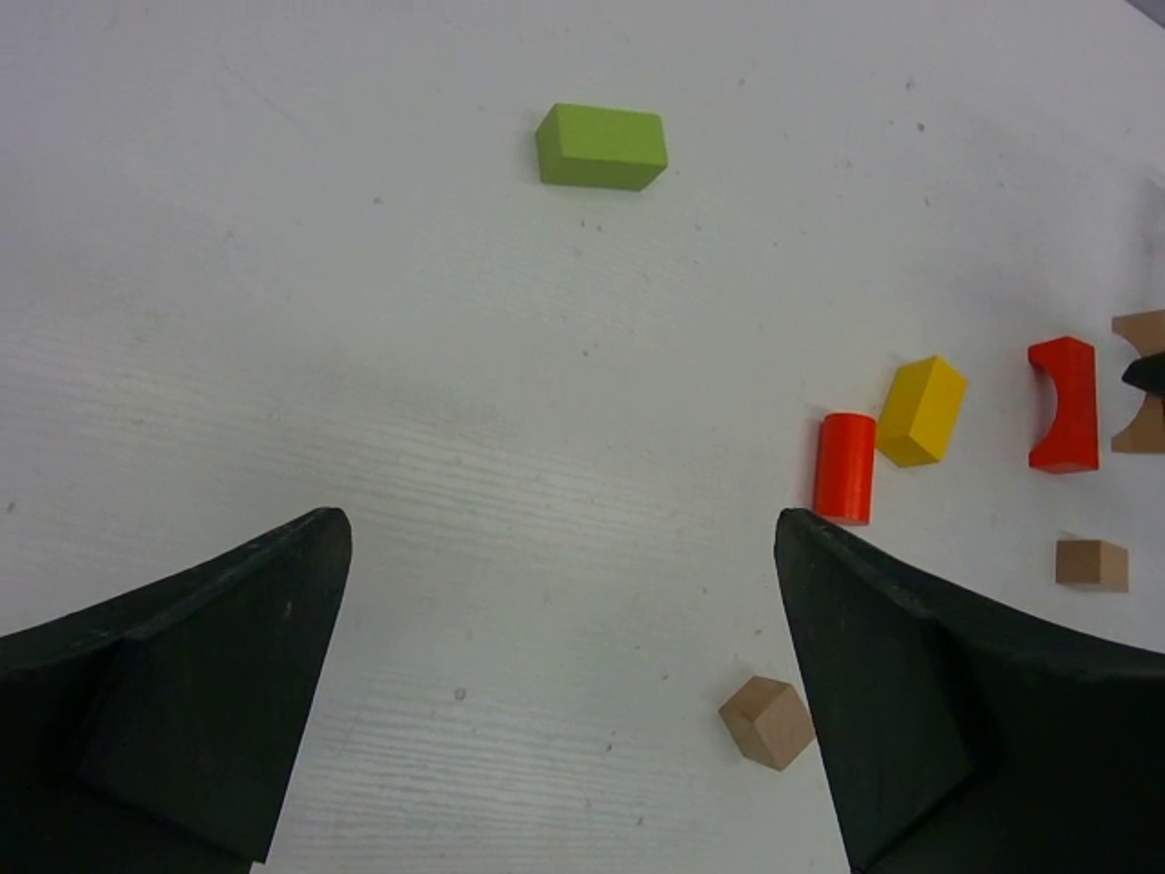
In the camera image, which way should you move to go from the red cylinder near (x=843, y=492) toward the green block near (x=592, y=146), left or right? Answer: left
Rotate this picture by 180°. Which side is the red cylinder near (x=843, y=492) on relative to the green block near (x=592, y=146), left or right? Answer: left
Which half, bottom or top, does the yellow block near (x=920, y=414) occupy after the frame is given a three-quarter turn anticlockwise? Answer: bottom
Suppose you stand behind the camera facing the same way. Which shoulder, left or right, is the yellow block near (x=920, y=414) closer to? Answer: right
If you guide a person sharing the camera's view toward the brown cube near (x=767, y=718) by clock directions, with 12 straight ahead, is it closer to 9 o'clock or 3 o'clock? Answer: 3 o'clock
